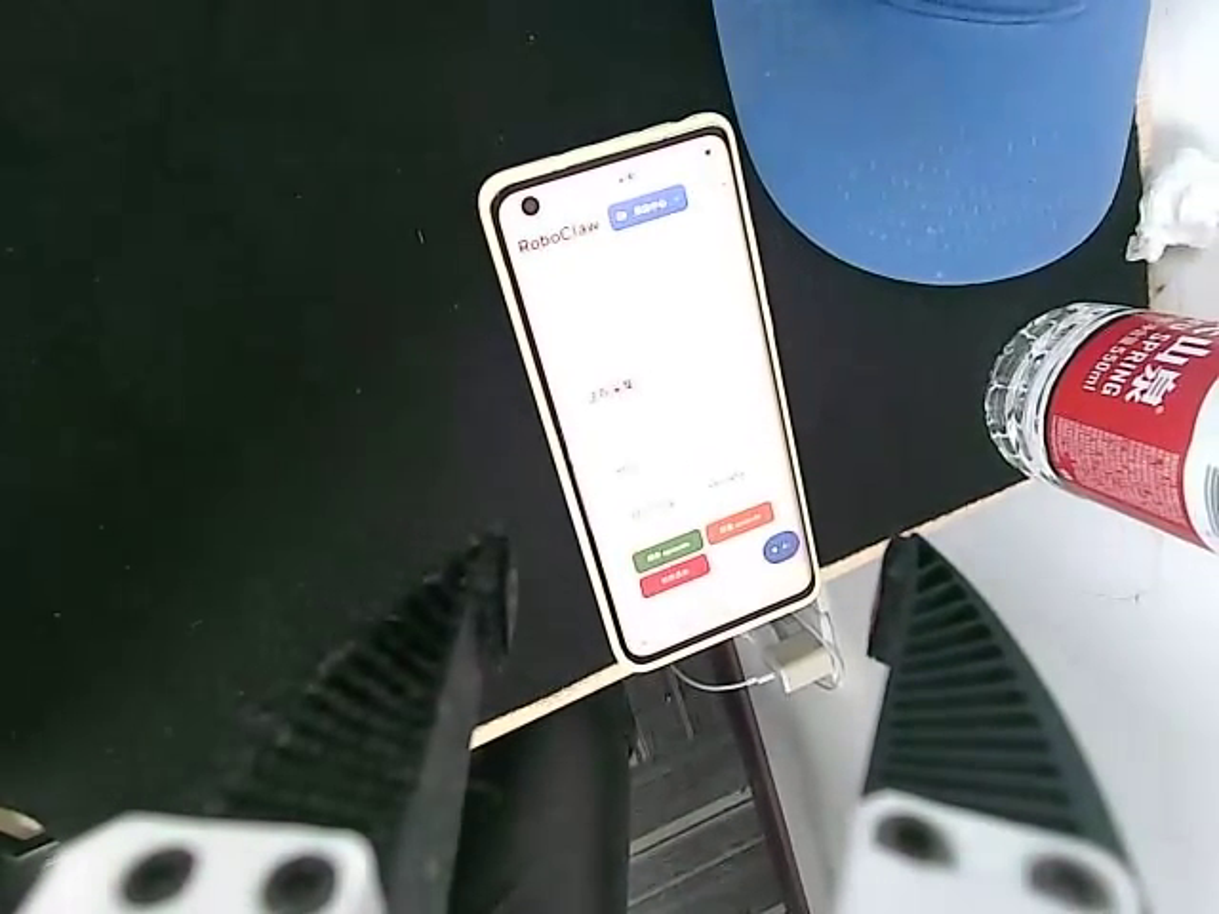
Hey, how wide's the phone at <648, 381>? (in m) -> 0.078 meters
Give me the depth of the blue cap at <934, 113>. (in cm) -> 23.7 centimeters or so.
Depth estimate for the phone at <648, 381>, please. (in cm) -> Depth: 26.3 centimeters.
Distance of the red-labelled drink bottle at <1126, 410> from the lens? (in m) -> Its depth is about 0.253 meters.
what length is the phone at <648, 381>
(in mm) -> Maybe 165 millimeters.
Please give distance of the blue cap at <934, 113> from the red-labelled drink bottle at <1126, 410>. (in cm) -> ~10.3 centimeters
